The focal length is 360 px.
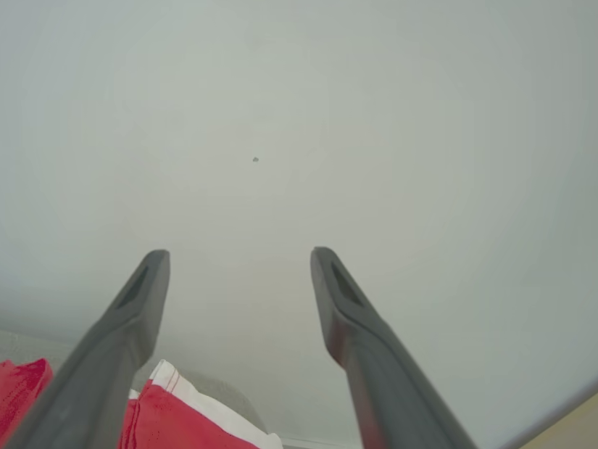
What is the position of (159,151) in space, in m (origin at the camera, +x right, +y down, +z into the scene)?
(-0.148, -0.077, 0.366)

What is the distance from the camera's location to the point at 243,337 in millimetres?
495

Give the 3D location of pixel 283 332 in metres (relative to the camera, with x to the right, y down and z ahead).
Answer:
(-0.023, 0.156, 0.507)

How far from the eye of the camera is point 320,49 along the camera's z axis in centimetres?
36.0

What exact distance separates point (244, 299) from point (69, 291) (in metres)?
0.222

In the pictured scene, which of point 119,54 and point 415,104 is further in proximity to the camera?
point 415,104

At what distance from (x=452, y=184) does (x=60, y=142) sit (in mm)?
435

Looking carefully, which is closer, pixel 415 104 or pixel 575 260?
pixel 415 104

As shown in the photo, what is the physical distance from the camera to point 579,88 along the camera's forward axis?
0.429m

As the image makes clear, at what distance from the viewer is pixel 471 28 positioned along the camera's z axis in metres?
0.377

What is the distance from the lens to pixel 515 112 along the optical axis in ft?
1.394

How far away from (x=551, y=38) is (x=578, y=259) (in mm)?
312

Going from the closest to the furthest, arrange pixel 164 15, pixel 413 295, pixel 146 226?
pixel 164 15 → pixel 146 226 → pixel 413 295

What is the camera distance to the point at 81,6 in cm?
29.9

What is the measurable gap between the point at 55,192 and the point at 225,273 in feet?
0.705

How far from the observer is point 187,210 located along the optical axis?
40.0 cm

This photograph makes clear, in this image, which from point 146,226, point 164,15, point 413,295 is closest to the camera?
point 164,15

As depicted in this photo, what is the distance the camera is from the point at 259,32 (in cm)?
34.3

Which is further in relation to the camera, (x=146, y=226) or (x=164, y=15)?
(x=146, y=226)

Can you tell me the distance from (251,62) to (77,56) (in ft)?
0.531

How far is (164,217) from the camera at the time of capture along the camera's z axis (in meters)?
0.397

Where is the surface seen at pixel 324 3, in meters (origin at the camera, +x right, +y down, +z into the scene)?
(0.022, -0.202, 0.343)

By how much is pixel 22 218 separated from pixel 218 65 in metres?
0.268
